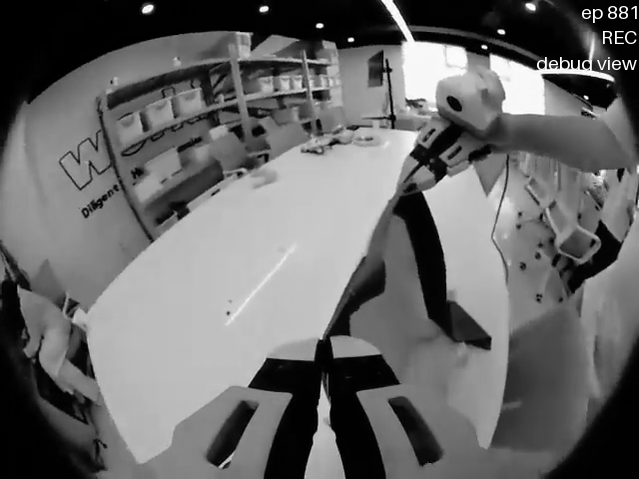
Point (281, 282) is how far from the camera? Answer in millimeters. 475 millimetres
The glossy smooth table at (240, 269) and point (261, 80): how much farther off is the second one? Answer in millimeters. 1608 millimetres
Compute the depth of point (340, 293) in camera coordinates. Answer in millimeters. 436 millimetres
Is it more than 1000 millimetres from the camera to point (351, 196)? No
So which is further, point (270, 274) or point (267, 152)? Point (267, 152)
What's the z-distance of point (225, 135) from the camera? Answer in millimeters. 1919 millimetres
